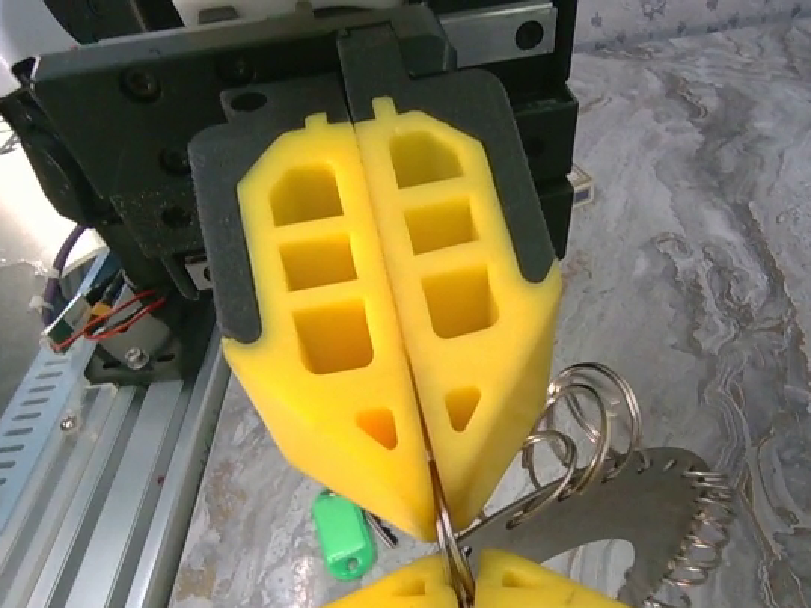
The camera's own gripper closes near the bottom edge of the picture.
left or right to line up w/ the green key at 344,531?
left
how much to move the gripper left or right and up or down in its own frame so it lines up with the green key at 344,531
left by 5.2 centimetres, then down by 11.0 centimetres
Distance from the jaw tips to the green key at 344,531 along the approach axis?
13.8 centimetres
